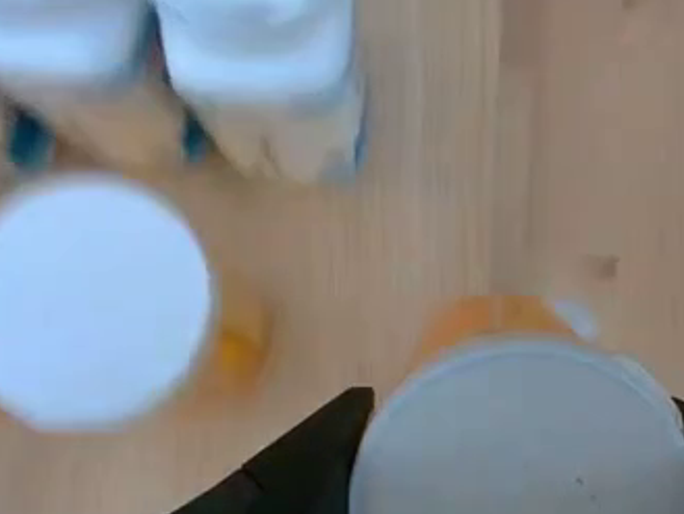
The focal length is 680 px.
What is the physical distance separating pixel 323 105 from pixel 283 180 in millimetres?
40

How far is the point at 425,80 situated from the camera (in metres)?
0.201

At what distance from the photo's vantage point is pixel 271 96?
0.158 meters

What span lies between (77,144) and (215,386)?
0.251ft

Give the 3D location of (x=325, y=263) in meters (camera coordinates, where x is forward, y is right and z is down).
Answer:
(0.192, -0.004, 0.002)

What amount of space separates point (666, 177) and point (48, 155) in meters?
0.282

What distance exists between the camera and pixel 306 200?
19.6 centimetres

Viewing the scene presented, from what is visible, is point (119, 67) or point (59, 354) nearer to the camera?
point (59, 354)

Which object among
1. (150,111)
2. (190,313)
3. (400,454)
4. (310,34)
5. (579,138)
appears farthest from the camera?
(579,138)

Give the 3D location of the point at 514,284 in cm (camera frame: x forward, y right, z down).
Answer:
(33.1, 8.7, 1.3)

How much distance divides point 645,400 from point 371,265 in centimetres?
11.9

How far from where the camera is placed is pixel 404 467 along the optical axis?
80mm

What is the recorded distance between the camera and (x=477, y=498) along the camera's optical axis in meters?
0.079

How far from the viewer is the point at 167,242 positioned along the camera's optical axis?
129mm

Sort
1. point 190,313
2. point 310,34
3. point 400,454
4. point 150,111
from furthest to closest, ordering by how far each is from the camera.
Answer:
point 150,111 > point 310,34 > point 190,313 > point 400,454

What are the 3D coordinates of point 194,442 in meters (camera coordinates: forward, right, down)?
(0.185, -0.038, 0.049)

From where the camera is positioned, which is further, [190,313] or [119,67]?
[119,67]

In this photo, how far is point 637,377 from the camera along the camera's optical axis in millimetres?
77

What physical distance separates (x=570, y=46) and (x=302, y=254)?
239mm

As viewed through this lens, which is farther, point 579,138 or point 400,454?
point 579,138

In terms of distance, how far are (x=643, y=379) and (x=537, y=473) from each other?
0.057ft

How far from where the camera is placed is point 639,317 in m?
0.321

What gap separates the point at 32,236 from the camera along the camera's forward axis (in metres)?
0.133
